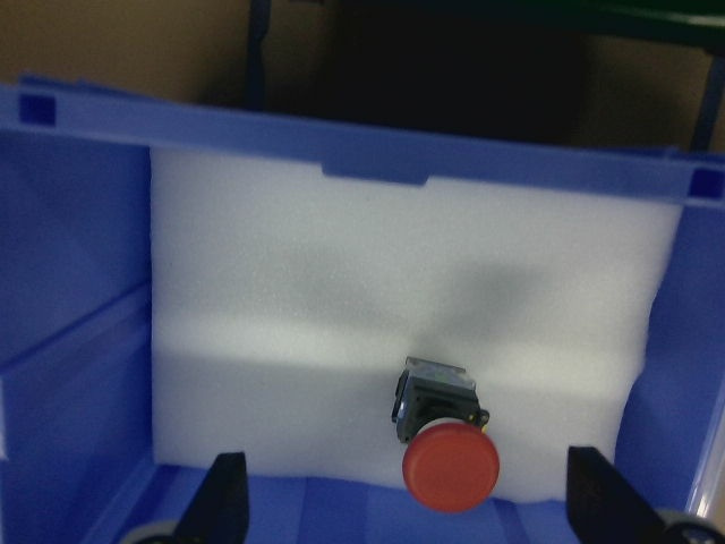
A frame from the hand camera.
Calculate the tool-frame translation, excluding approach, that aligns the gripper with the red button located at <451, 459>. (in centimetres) 2.5 centimetres right, 3.0 centimetres down.
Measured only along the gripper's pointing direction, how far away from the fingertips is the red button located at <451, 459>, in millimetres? 64 millimetres.
